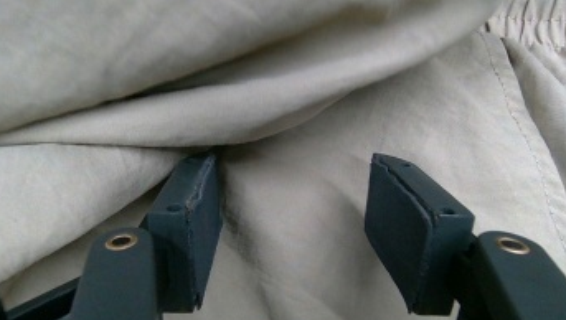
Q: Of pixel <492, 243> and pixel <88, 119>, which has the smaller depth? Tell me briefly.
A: Pixel <492, 243> is closer to the camera.
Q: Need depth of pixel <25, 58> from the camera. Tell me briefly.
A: Around 92 mm.
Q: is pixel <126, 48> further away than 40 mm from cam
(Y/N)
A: Y
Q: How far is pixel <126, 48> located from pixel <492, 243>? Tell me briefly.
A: It comes to 91 mm.
